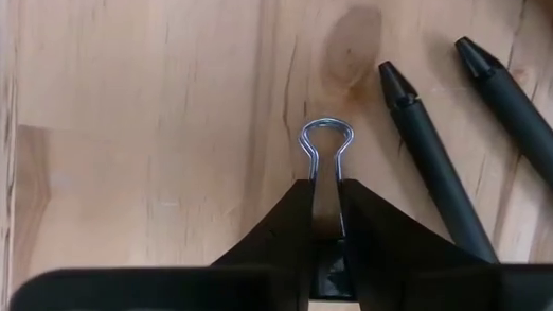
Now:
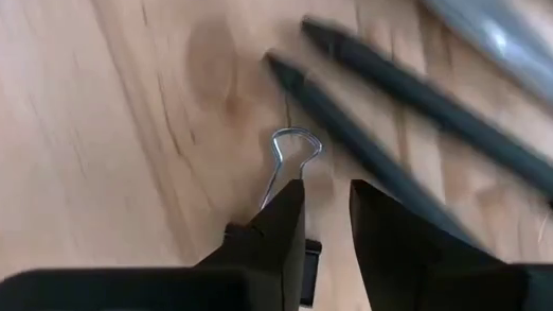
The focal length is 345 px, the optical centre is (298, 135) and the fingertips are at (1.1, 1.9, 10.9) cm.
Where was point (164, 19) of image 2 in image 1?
out of view
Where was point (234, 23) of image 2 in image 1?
[388, 20]
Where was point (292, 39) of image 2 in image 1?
[439, 55]
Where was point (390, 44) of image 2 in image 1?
[532, 91]
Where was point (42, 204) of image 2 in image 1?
[135, 123]
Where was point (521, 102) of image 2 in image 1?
out of view
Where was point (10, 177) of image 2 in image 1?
[116, 87]
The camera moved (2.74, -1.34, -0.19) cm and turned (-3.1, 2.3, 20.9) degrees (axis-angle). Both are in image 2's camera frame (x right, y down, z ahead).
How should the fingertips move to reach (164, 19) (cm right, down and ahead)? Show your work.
Same point in image 1: out of view, so can't triangulate
Depth by eye ≈ 10.4 cm
Right of the camera = (x - centre x) · depth / focal length = (164 - 298) · 10.4 / 345 = -4.0 cm
Down from the camera = (y - centre y) · depth / focal length = (19 - 135) · 10.4 / 345 = -3.5 cm
From the fingertips = (right, down, depth) - fingertips = (-4.0, -3.5, 10.4) - (1.1, 1.9, 10.9) = (-5.1, -5.4, -0.5) cm
Between the fingers? no
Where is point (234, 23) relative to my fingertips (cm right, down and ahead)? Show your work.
Same point in image 1: (388, 20)
Lens distortion: small
With the camera's turn undone = (388, 20) rotated by (3.1, -2.3, -20.9) degrees = (325, -22)
Disparity in x = 325 - 234 = 91 px
Pixels from centre = 325 - 298 = 27 px
Depth = (focal length · move right - pixels from centre · move ahead) / disparity = (345 · 2.74 - 27 · (-0.19)) / 91 = (945.3 - (-5.13)) / 91 = 950.43 / 91 = 10.4 cm
Right of the camera = (x - centre x) · depth / focal length = (234 - 298) · 10.4 / 345 = -1.9 cm
Down from the camera = (y - centre y) · depth / focal length = (23 - 135) · 10.4 / 345 = -3.4 cm
From the fingertips = (right, down, depth) - fingertips = (-1.9, -3.4, 10.4) - (1.1, 1.9, 10.9) = (-3.0, -5.3, -0.5) cm
Between the fingers? no
